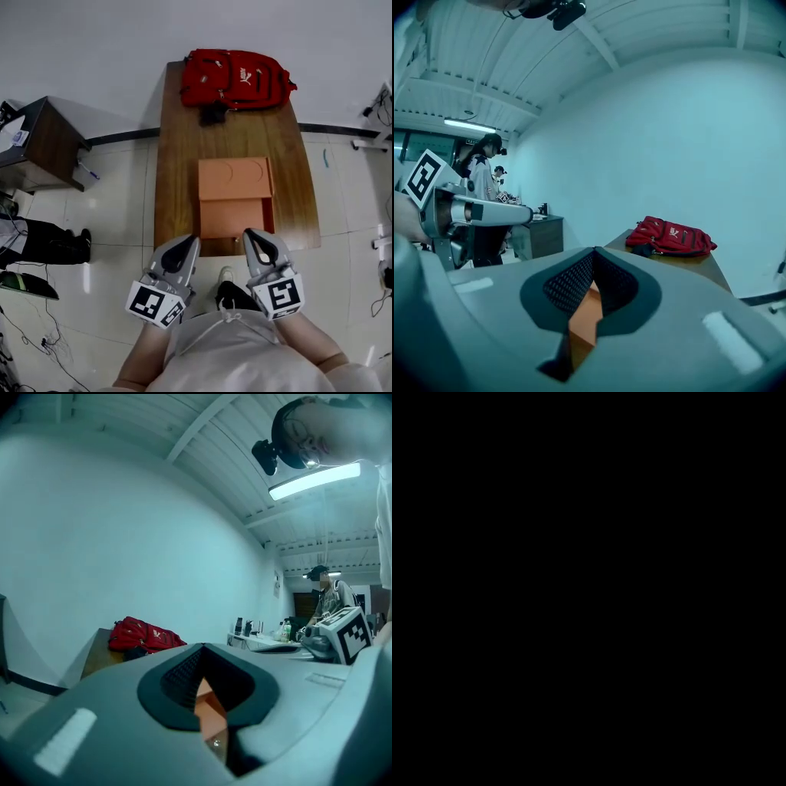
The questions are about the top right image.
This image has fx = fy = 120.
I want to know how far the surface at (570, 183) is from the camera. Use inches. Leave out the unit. 59.0
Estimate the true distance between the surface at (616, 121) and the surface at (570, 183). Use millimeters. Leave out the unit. 927
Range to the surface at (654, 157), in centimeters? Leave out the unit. 87.0
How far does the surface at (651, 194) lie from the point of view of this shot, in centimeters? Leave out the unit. 89.1
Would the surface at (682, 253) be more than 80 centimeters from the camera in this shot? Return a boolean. False
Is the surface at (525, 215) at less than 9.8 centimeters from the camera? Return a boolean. False
